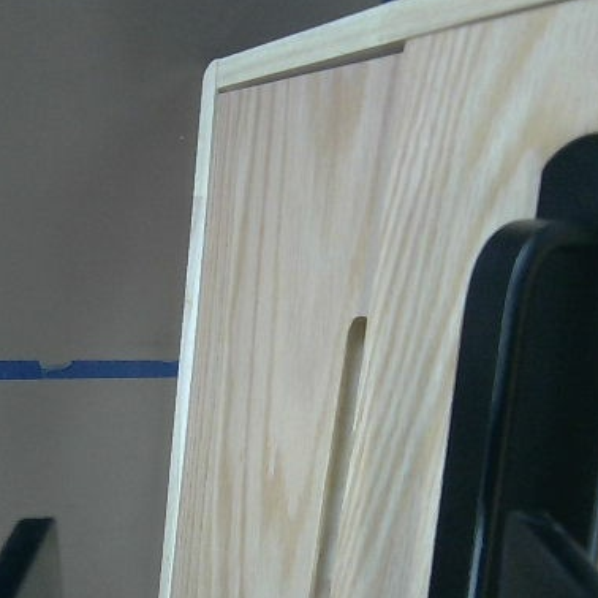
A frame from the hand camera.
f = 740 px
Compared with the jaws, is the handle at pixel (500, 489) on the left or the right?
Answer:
Right.
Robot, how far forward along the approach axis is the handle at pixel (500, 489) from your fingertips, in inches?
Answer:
0.6 in.
